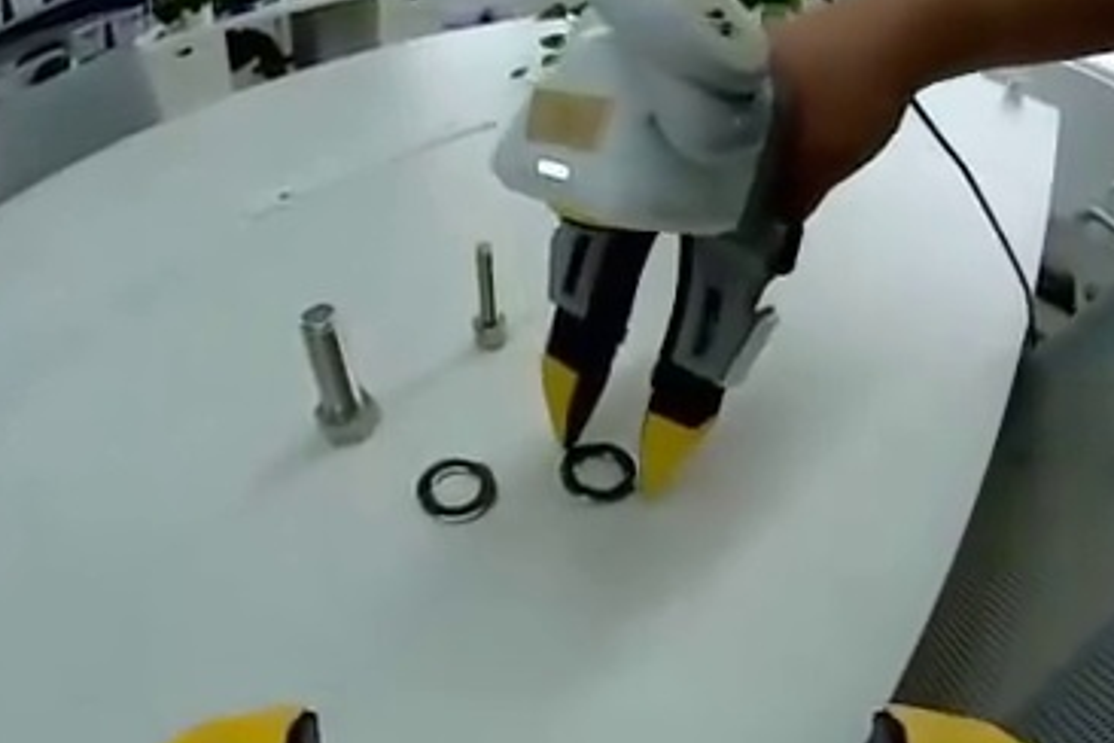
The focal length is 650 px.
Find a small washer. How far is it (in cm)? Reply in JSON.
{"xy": [442, 470], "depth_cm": 28.3}
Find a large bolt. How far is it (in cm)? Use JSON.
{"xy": [348, 412], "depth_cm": 29.1}
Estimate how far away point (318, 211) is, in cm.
48.9
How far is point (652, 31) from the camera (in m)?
0.126
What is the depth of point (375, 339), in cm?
35.6
